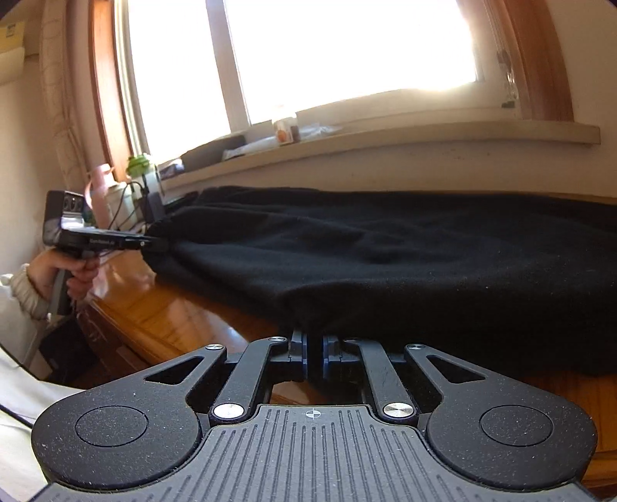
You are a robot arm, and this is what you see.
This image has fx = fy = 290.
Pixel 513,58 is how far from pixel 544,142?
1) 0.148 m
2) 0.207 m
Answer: 1) 0.148 m
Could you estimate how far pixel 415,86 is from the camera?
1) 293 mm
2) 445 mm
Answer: 2) 445 mm
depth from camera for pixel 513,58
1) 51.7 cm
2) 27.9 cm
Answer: 2) 27.9 cm
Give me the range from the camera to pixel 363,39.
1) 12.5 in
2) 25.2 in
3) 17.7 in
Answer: 3) 17.7 in
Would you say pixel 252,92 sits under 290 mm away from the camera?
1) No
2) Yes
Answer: 1) No
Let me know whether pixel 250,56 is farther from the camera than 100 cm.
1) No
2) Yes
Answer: 1) No
